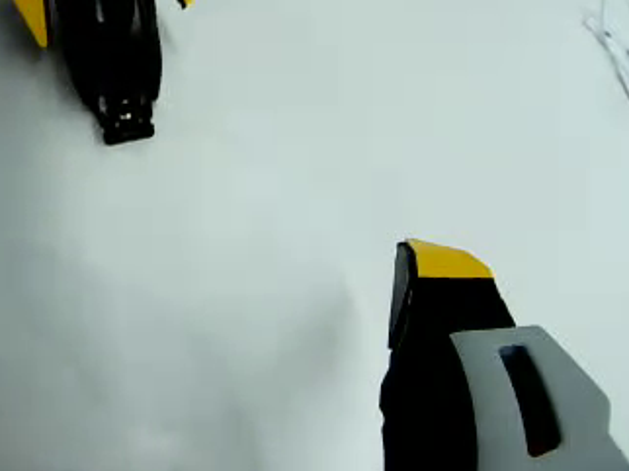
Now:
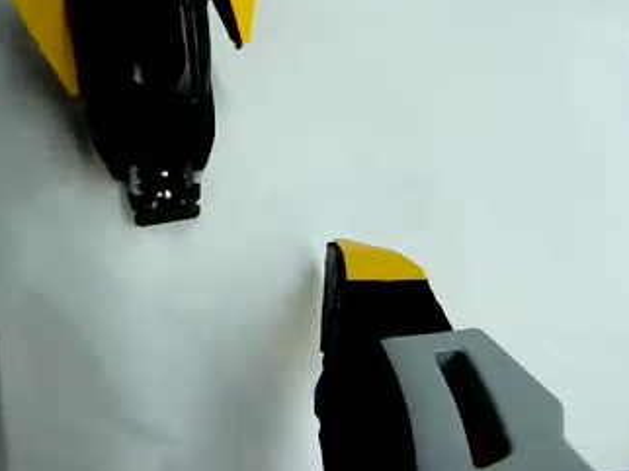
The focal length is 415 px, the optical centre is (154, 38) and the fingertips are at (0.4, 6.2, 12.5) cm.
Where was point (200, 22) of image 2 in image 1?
out of view
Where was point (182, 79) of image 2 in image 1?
[134, 22]
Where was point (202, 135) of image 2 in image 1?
[153, 68]
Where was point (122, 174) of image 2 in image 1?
[92, 104]
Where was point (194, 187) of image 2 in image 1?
[147, 107]
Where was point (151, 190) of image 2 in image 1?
[115, 113]
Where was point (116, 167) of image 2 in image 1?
[87, 98]
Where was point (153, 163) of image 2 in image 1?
[116, 93]
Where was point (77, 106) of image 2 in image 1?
[56, 59]
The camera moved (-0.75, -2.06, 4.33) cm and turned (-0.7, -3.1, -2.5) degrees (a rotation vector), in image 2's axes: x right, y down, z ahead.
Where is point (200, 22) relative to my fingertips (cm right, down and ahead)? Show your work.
Match in image 1: out of view, so can't triangulate
Estimated depth ≈ 13.5 cm
Right of the camera = (x - centre x) × depth / focal length = (200 - 154) × 13.5 / 415 = 1.5 cm
Down from the camera = (y - centre y) × depth / focal length = (22 - 38) × 13.5 / 415 = -0.5 cm
From the fingertips = (right, down, depth) - fingertips = (1.5, -0.5, 13.5) - (0.4, 6.2, 12.5) = (1.1, -6.7, 1.0) cm
Is that point where the fingertips would close? no
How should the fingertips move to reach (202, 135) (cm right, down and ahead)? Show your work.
Match in image 1: (153, 68)
Lens distortion: small
Corrected for the turn = (153, 68) rotated by (0.7, 3.1, 2.5) degrees = (174, 63)
Parallax in y = 63 - 135 = -72 px
Pixels from centre = 63 - 38 = 25 px
Depth = (focal length × move down - pixels from centre × move ahead) / parallax = (415 × (-2.06) - 25 × 4.33) / (-72) = (-854.9 - 108.25) / (-72) = -963.15 / (-72) = 13.4 cm
Right of the camera = (x - centre x) × depth / focal length = (202 - 154) × 13.4 / 415 = 1.5 cm
Down from the camera = (y - centre y) × depth / focal length = (135 - 38) × 13.4 / 415 = 3.1 cm
From the fingertips = (right, down, depth) - fingertips = (1.5, 3.1, 13.4) - (0.4, 6.2, 12.5) = (1.1, -3.1, 0.9) cm
Is that point where the fingertips would close? no
